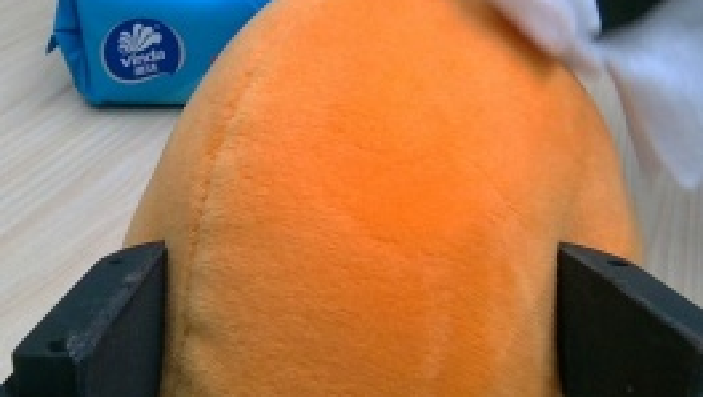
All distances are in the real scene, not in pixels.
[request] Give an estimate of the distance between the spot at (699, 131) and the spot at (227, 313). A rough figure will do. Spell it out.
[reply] twelve centimetres
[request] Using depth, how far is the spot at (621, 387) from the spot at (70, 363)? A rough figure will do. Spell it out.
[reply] seven centimetres
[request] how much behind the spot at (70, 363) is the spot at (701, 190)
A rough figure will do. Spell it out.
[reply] twenty-two centimetres
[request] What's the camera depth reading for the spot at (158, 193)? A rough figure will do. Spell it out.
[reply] nine centimetres
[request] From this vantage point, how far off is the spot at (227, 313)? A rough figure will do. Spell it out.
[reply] eight centimetres
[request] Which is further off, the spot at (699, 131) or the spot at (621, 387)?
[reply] the spot at (699, 131)
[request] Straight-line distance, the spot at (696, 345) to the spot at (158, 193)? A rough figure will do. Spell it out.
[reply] eight centimetres
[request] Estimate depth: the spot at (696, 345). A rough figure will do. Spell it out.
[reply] six centimetres
